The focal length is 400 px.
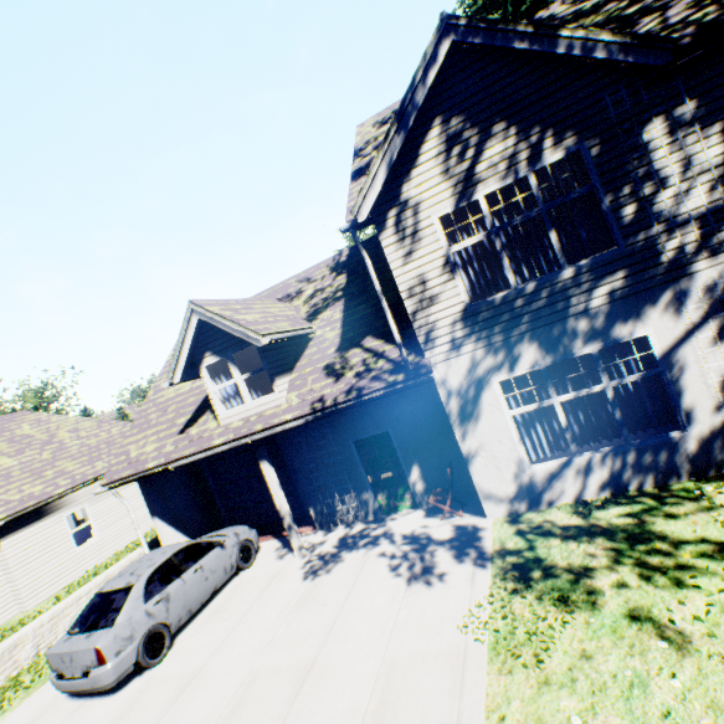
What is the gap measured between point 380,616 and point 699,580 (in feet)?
15.2

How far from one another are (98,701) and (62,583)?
10.7 meters

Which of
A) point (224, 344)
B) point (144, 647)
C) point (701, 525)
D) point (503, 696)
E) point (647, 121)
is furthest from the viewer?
point (224, 344)

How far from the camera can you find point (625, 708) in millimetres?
4031

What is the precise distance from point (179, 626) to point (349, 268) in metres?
10.3

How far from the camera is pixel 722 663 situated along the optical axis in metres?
4.07

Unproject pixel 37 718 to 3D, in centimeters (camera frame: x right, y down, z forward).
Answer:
(-624, 686, 785)

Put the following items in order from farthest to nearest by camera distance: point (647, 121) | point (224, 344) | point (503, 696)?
point (224, 344)
point (647, 121)
point (503, 696)

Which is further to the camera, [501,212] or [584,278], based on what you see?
[501,212]

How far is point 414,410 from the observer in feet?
32.8

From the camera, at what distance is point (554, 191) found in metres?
7.38

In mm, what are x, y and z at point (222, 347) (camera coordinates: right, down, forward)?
(-3602, -395, 10336)

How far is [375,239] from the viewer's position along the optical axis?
43.8ft

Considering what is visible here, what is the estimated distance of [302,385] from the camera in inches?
396

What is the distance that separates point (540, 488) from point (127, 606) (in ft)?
28.3

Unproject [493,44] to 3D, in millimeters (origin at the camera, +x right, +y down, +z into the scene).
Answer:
(2245, -5430, 6671)

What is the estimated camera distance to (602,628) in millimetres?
4981

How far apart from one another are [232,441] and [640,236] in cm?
976

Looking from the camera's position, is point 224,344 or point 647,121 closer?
point 647,121

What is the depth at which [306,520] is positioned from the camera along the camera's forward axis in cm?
1260

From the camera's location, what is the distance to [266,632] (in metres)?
7.65

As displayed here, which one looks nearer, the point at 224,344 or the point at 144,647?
the point at 144,647

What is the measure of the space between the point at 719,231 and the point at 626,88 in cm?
285
